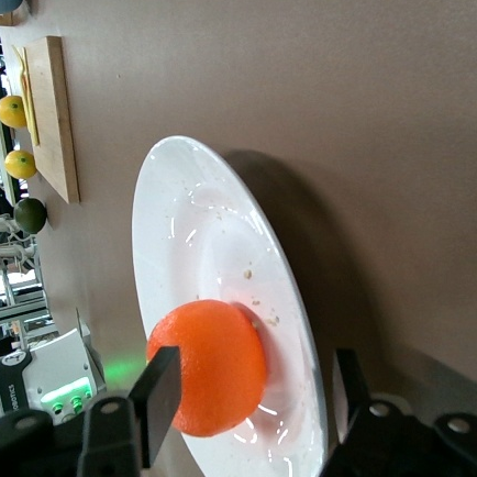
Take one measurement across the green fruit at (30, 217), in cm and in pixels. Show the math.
Actual size ≈ 8.2 cm
Endpoints: (30, 198), (30, 233)
Apparent size = 233 - 198 = 35 px
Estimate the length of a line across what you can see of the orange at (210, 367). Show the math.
Actual size ≈ 6.9 cm
Endpoints: (186, 303), (233, 426)
Apparent size = sqrt((233 - 186)^2 + (426 - 303)^2) = 132 px
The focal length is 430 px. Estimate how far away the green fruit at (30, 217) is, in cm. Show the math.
Distance from the camera = focal length * actual size / apparent size = 430 * 8.2 / 35 = 100.7 cm
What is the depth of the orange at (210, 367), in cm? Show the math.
Distance from the camera = focal length * actual size / apparent size = 430 * 6.9 / 132 = 22.5 cm
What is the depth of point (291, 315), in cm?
20.7
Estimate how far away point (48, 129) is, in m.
0.675
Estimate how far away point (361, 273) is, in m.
0.179
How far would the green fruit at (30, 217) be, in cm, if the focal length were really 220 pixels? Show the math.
Distance from the camera = focal length * actual size / apparent size = 220 * 8.2 / 35 = 51.5 cm
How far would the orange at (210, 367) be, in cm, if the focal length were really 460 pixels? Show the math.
Distance from the camera = focal length * actual size / apparent size = 460 * 6.9 / 132 = 24.0 cm
